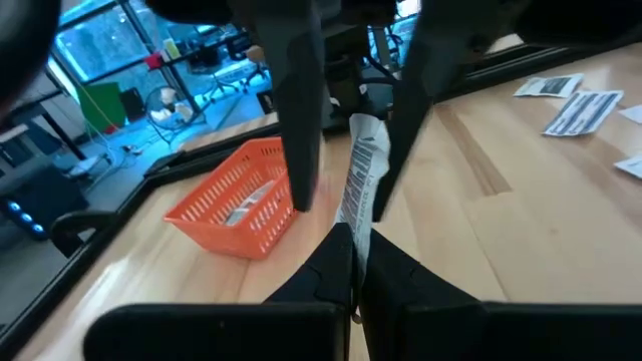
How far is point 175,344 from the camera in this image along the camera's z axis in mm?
36

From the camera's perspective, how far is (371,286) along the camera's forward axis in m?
0.079

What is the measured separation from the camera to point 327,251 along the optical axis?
0.083 metres

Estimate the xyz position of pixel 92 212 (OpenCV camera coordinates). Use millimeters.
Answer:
(-337, 43, 471)

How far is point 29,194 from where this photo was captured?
281.4 centimetres

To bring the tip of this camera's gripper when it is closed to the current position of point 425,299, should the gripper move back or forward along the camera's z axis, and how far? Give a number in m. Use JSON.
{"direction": "back", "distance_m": 0.051}

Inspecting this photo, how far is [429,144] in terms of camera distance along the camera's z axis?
1.255 ft

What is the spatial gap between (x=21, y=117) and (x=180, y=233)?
427.4 centimetres

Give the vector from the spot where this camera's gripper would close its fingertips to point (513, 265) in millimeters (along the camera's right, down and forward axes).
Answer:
(121, 37, 113)

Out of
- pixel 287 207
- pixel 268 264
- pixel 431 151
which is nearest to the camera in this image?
pixel 268 264

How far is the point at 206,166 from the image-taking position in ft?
1.795

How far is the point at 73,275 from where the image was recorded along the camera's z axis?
403 mm

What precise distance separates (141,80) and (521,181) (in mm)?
4588

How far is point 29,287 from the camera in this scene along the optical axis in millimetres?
2300

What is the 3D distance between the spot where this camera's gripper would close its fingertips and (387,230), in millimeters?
191

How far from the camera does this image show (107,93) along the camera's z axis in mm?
3946

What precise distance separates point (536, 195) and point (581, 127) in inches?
4.31

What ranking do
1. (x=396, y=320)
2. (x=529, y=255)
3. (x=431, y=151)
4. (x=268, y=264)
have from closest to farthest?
(x=396, y=320), (x=529, y=255), (x=268, y=264), (x=431, y=151)

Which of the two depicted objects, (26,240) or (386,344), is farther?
(26,240)

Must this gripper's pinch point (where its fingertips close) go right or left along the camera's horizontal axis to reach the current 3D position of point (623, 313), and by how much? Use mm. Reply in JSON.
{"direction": "right", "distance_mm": 22}

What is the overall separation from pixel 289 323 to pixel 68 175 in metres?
4.495

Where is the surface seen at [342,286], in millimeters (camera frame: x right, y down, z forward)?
(4, 20, 65)

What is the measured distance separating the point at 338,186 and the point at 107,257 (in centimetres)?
32.5

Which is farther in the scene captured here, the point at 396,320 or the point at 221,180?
the point at 221,180

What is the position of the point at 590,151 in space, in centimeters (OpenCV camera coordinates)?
(23.7, -2.9, 28.4)

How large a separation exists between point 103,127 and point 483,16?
4855 mm
